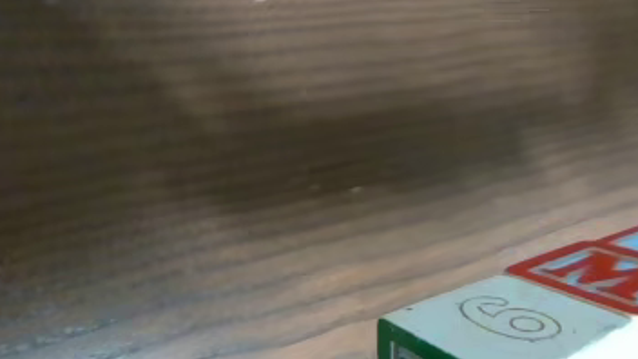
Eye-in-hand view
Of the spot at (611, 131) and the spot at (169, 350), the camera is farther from the spot at (611, 131).
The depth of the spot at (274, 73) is 0.16 m.
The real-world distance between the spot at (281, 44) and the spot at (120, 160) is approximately 0.05 m.
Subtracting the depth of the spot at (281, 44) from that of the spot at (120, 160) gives -0.02 m.
